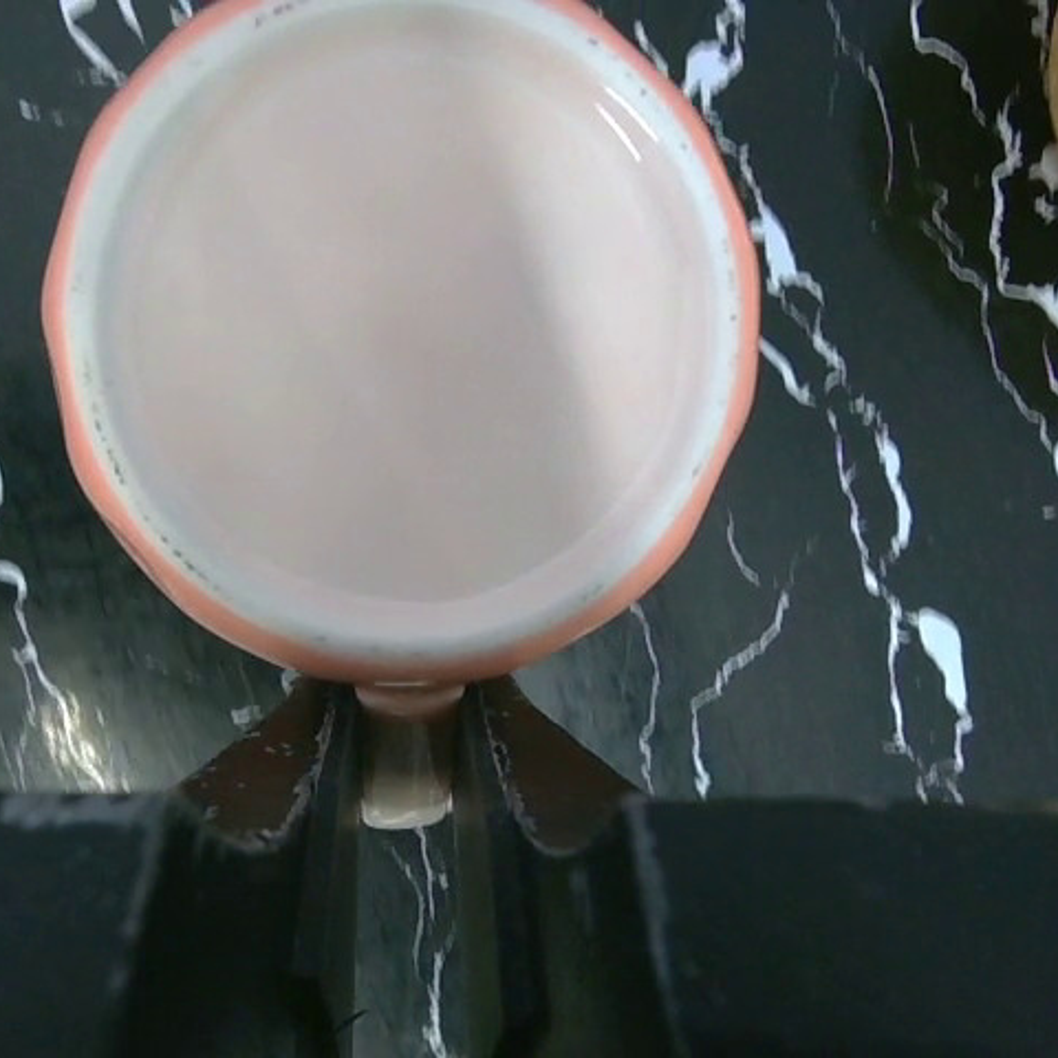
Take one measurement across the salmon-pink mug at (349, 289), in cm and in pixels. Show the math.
Real size ≈ 7.1 cm
Edge pixels: (133, 81), (653, 582)
Size in pixels = sqrt((653 - 133)^2 + (582 - 81)^2) = 722 px
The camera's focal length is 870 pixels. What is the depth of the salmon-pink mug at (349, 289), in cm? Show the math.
Distance from the camera = focal length * real size / size in pixels = 870 * 7.1 / 722 = 8.6 cm
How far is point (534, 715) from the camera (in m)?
0.10
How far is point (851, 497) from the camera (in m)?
0.19
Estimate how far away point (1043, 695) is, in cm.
20.2
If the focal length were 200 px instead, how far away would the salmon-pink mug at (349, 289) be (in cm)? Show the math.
Distance from the camera = focal length * real size / size in pixels = 200 * 7.1 / 722 = 2.0 cm
